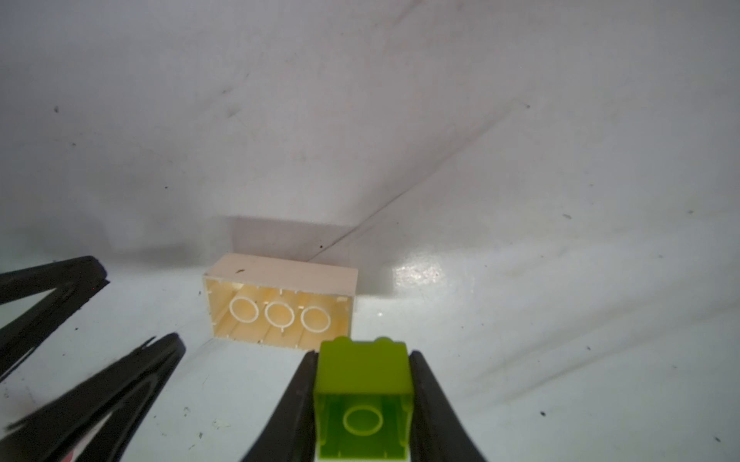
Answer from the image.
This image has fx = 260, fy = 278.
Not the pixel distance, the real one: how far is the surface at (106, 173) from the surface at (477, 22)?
167 mm.
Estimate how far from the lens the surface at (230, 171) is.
114 mm.
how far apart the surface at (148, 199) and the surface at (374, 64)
118 mm.
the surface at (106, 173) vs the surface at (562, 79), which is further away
The surface at (106, 173).
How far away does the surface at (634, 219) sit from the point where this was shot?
106 mm.
